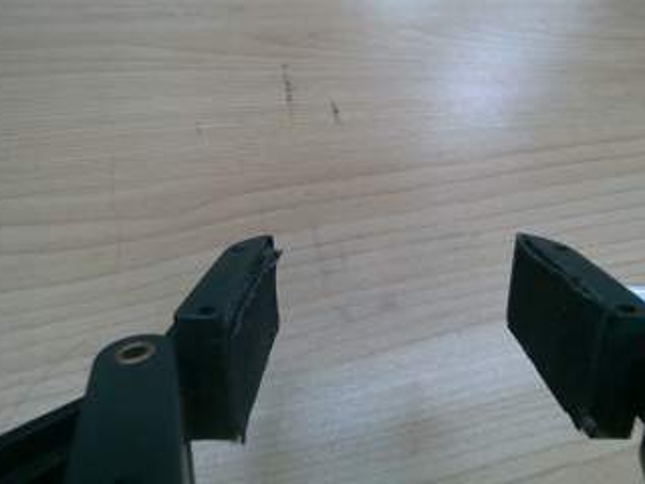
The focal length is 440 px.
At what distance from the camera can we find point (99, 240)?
16.6 centimetres

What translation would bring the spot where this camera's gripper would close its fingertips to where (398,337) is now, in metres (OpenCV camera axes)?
(0.009, 0.025, 0.036)

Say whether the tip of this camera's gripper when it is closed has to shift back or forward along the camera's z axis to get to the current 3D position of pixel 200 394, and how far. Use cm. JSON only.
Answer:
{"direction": "back", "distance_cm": 4.0}

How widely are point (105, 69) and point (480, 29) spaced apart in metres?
0.209

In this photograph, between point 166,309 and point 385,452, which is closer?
point 385,452

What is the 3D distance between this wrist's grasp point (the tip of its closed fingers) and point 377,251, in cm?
5.6

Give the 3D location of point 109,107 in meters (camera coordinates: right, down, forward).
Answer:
(-0.097, -0.062, 0.206)

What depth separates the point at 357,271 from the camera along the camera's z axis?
0.534 feet

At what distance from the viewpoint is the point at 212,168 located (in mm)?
188

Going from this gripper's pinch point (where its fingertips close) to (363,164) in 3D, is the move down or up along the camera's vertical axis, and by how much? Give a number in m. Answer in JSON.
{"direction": "up", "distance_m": 0.042}

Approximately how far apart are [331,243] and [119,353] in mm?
108

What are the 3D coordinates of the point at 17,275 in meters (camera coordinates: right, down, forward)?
(-0.106, 0.012, 0.158)

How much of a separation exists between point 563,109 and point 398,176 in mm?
105

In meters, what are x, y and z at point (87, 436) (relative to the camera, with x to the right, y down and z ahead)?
(-0.028, 0.023, 0.054)

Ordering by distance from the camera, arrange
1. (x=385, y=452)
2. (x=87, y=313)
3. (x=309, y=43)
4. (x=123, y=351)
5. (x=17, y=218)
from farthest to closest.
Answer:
(x=309, y=43) > (x=17, y=218) > (x=87, y=313) > (x=385, y=452) > (x=123, y=351)

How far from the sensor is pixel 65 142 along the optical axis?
0.193m

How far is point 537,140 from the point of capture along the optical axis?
0.206m

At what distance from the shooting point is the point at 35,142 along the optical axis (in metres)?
0.193

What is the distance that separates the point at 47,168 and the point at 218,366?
15.7 cm

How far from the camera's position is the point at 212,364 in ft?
0.233

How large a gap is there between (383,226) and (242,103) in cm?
9.4

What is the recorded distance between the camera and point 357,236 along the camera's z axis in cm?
17.1

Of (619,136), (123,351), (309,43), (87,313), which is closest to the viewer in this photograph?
(123,351)

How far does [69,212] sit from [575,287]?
0.569 feet

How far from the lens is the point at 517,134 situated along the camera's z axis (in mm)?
207

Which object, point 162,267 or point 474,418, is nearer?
point 474,418
